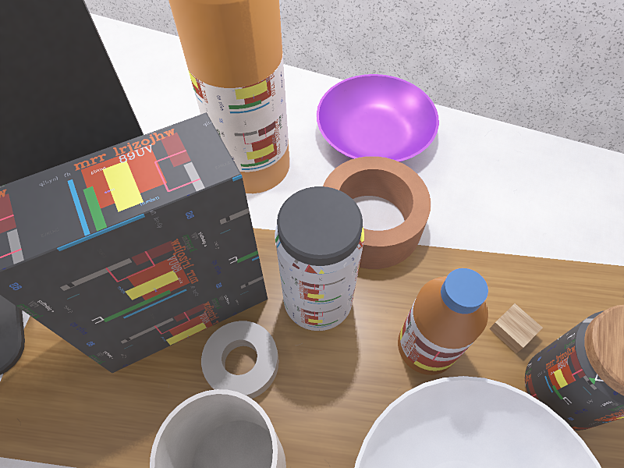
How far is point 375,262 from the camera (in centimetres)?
47.2

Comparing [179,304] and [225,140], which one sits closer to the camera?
[179,304]

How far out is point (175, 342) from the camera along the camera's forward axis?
0.44m

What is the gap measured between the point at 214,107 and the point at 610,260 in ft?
1.42

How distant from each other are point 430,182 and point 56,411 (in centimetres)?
44.4

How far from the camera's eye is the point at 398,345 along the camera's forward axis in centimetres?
43.8

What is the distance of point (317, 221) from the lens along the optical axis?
338 mm

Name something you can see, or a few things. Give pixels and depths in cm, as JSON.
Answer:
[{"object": "box", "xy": [132, 244], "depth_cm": 29.8}, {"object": "bowl", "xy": [377, 118], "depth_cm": 59.2}]

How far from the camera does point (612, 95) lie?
29.16 inches

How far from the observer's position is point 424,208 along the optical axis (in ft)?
1.53

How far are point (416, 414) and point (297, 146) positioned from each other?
33.5 cm

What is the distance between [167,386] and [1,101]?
265 millimetres

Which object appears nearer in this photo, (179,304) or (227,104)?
(179,304)

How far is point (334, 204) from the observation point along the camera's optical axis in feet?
1.14

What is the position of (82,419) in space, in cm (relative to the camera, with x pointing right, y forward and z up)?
(-20.1, 41.0, -16.2)

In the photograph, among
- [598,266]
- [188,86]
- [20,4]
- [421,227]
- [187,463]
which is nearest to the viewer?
[20,4]

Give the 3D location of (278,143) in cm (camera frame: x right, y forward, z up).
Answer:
(-3.5, 49.0, 9.5)

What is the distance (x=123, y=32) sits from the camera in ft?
2.25
